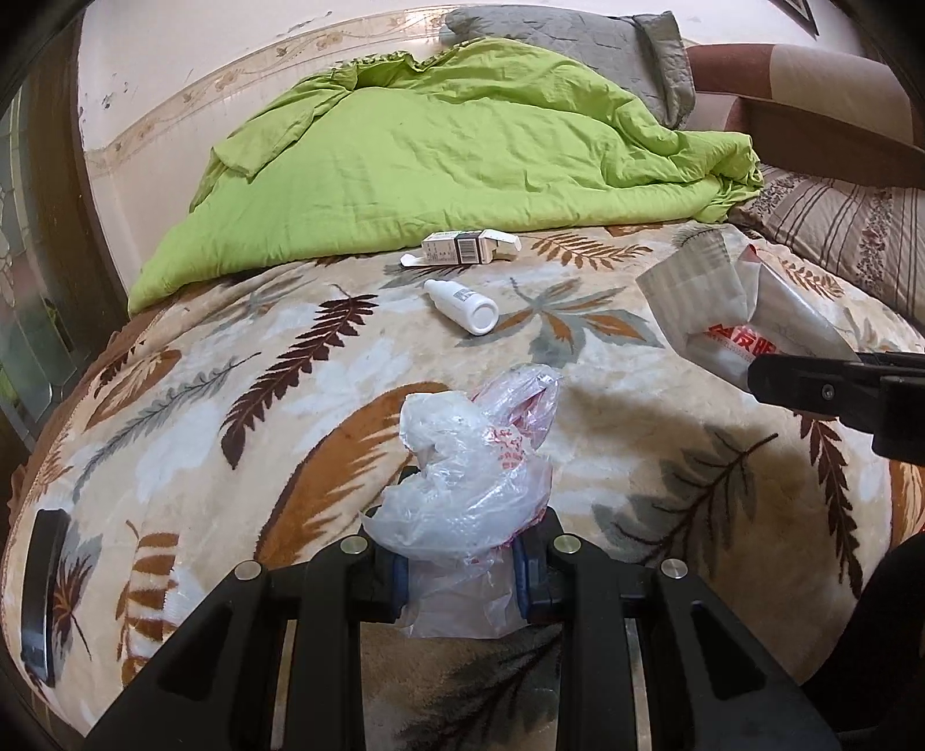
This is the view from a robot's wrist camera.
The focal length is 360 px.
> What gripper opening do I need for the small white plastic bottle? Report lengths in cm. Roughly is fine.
Probably around 3 cm.
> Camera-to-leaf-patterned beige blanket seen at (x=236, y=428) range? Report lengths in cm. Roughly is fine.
Roughly 19 cm.
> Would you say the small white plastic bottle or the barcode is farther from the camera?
The barcode.
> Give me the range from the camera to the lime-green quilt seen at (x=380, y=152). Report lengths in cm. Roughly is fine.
About 48 cm.
